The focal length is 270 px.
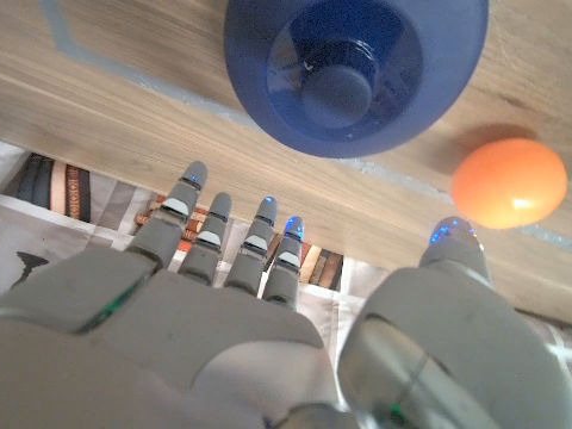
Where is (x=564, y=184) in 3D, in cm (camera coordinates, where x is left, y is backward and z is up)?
(-21.6, -22.1, 2.1)

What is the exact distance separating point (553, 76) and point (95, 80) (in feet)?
1.318

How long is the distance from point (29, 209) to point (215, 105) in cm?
39.4

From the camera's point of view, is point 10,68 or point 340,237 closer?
point 10,68

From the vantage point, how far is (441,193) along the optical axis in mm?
338

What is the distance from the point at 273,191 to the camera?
40.0 cm

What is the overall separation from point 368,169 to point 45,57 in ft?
1.180

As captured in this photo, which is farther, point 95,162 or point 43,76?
point 95,162

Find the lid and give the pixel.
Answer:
(353, 74)

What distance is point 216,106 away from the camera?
280mm

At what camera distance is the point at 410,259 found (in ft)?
1.701

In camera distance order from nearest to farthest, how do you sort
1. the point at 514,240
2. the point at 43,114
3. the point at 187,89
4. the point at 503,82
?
the point at 503,82 → the point at 187,89 → the point at 43,114 → the point at 514,240

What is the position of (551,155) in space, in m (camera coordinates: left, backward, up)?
(-0.208, -0.224, 0.042)

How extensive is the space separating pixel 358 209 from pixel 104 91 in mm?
348

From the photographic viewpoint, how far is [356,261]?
1.898ft

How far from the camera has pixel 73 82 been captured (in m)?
0.285

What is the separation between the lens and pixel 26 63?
273 mm

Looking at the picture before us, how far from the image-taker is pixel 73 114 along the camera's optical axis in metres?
0.330
